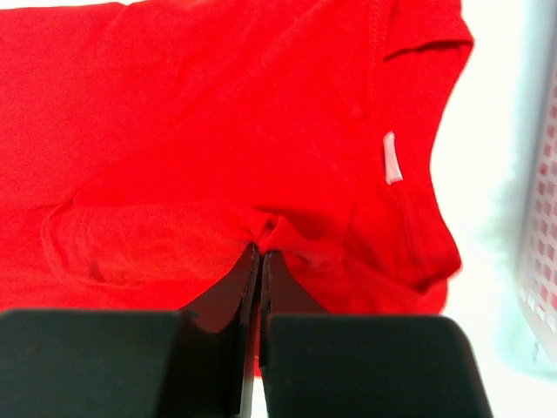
what is distance of the white neck label at (x=392, y=158) to the camera
Use m. Reply in plain English.
Answer: In camera coordinates, the white neck label at (x=392, y=158) has a depth of 0.199 m.
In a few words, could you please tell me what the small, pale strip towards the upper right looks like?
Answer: A fabric label or tag
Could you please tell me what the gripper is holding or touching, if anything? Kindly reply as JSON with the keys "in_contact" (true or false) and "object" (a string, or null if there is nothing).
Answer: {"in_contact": true, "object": "red fabric"}
does the point at (x=314, y=283) sit further than 0.1 m away from the lens
True or false?
Answer: true
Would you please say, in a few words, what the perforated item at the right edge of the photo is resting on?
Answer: A white surface
